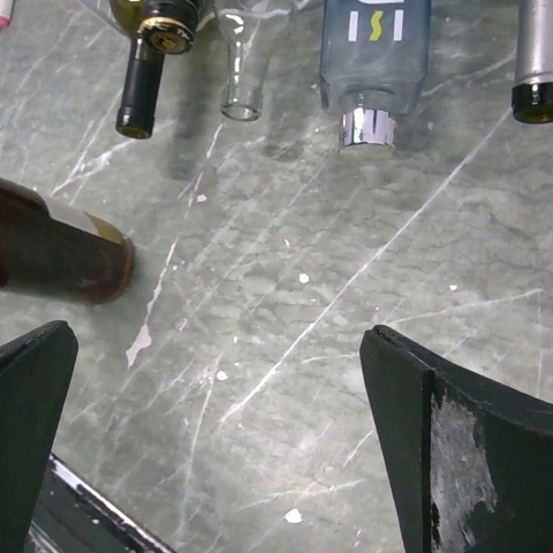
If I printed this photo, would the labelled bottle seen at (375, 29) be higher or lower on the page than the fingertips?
higher
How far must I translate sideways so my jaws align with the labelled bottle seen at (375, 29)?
8.3 cm to the right
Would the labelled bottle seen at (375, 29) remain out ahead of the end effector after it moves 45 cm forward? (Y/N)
N
